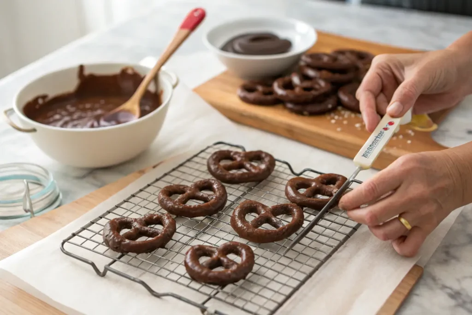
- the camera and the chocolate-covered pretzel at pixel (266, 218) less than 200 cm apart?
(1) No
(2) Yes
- 2
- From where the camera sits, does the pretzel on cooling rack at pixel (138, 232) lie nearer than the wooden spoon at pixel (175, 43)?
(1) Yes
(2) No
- 1
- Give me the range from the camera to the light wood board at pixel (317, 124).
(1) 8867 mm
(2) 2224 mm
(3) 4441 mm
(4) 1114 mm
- 4
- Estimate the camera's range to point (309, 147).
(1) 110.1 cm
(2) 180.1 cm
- 1
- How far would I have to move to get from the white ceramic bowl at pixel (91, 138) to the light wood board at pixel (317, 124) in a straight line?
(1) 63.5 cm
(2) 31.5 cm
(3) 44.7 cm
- 2
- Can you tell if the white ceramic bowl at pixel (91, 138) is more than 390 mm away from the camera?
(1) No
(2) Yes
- 2
